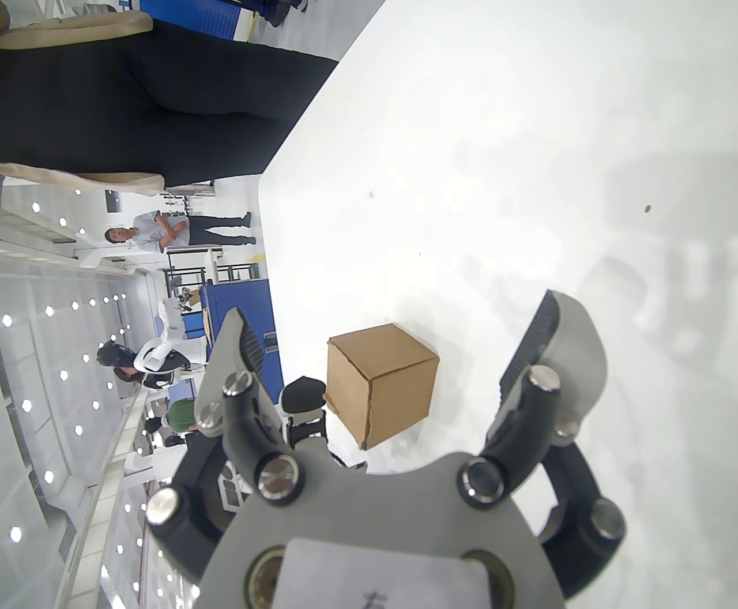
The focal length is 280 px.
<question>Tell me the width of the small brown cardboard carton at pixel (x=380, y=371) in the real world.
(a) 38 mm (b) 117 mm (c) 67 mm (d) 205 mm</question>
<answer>(b)</answer>
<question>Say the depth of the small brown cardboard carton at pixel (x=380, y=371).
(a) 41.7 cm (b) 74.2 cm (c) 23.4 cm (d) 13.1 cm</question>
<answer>(c)</answer>
